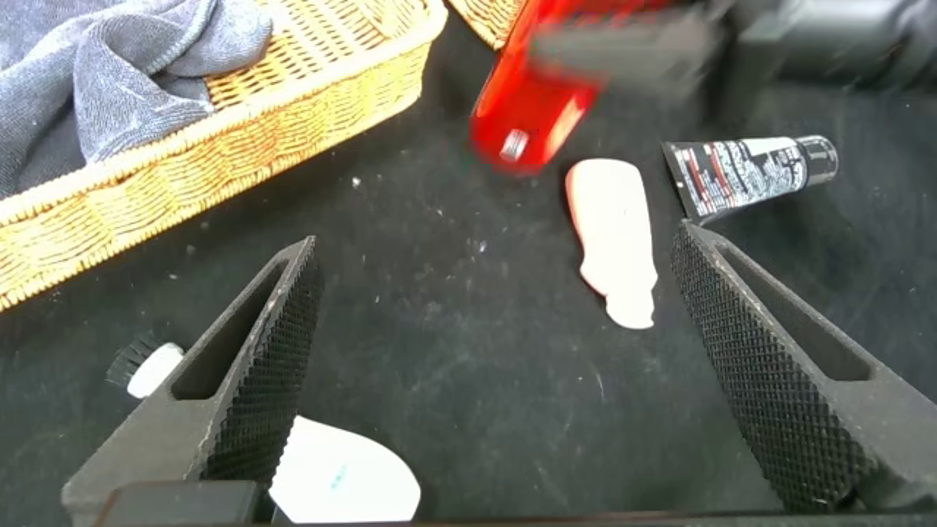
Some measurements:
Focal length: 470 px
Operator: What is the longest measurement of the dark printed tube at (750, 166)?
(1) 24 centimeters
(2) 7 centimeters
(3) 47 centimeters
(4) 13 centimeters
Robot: 4
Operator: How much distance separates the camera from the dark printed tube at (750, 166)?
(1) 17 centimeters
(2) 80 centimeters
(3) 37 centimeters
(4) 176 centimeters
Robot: 3
